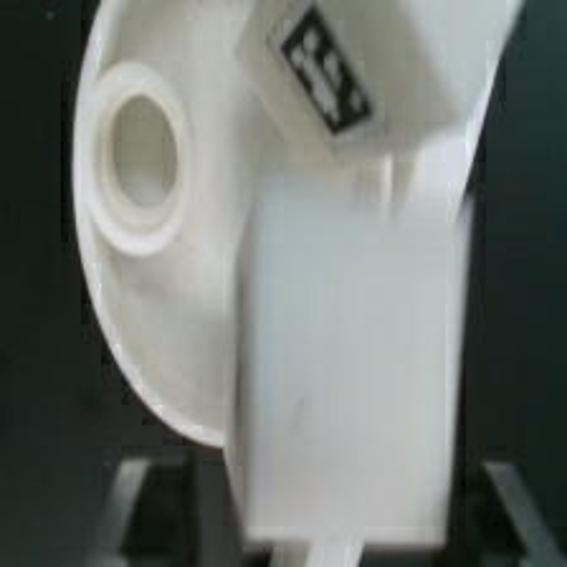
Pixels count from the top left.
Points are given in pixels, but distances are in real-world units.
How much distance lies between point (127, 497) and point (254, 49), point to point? It comes to 7.5 centimeters.
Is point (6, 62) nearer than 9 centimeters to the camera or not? no
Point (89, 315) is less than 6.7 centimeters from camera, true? no
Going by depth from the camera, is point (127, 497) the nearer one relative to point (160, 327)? yes
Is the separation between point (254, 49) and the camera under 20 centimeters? yes
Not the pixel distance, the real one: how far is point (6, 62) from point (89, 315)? 5.5 centimeters
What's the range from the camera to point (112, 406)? That's 15.7 centimeters.
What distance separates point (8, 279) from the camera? About 14.3 centimeters from the camera.
